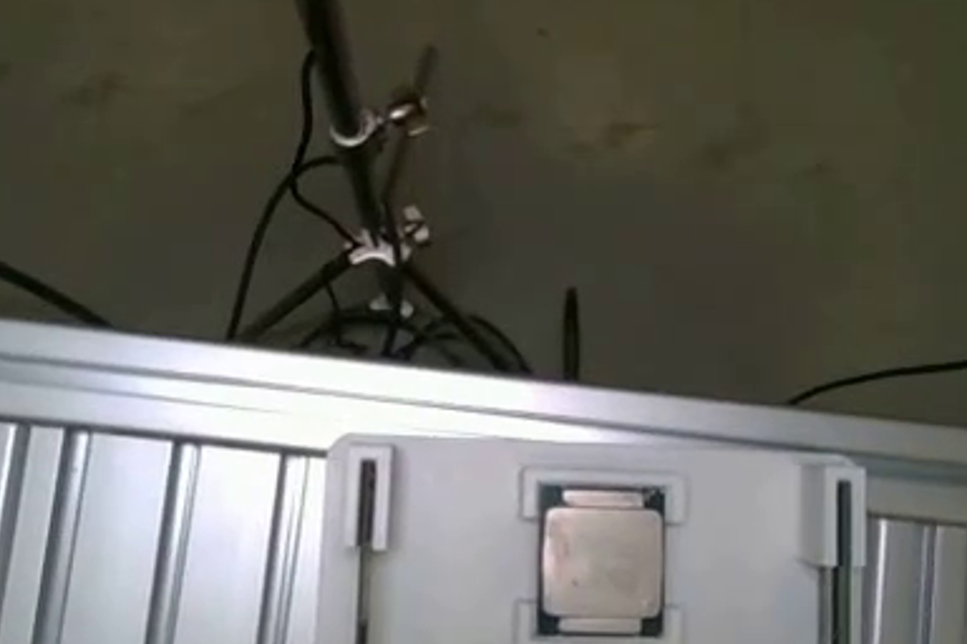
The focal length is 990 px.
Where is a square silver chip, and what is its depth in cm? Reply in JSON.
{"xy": [603, 569], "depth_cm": 34.4}
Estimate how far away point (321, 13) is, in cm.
39.4
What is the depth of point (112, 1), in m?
1.26
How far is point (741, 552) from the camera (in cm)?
36.0
